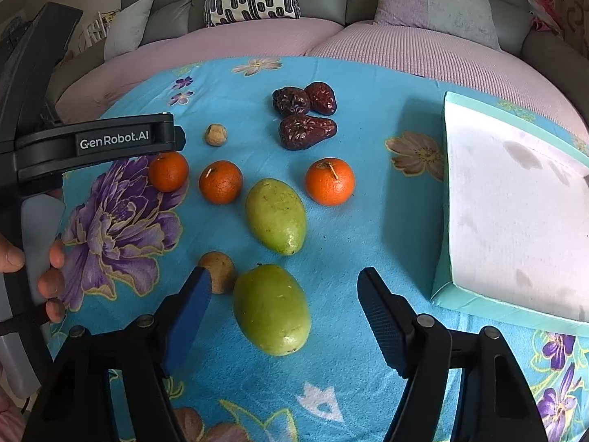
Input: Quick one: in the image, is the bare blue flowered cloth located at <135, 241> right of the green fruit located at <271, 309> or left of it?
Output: Left.
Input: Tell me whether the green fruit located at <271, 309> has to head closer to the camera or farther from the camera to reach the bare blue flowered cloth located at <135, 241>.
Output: Farther.
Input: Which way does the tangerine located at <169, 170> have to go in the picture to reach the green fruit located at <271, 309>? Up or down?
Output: Down.
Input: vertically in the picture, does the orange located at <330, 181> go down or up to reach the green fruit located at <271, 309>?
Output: Down.
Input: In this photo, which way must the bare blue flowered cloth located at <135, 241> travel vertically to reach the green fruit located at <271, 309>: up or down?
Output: Down.
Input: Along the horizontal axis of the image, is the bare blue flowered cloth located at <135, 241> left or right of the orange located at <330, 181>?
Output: Left.
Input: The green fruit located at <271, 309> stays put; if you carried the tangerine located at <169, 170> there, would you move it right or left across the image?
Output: Right.
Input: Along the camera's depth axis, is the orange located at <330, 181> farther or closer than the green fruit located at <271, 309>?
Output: Farther.
